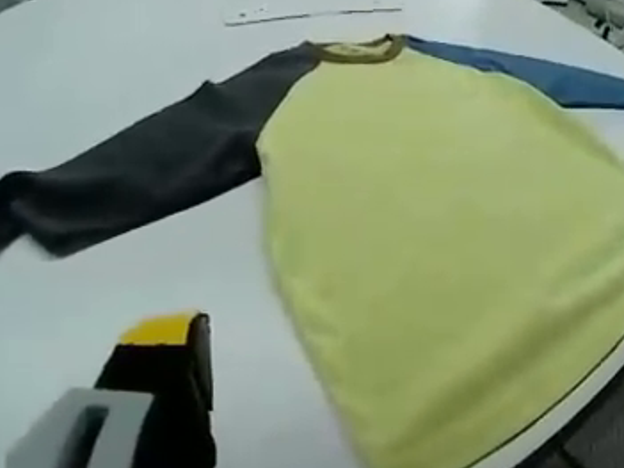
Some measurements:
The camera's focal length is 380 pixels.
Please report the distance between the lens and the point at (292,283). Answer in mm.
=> 228 millimeters
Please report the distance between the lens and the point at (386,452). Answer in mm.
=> 165 millimeters
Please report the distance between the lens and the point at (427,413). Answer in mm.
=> 174 millimeters
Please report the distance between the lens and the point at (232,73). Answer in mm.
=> 384 millimeters
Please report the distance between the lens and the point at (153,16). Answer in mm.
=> 517 millimeters
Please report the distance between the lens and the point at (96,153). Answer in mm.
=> 302 millimeters
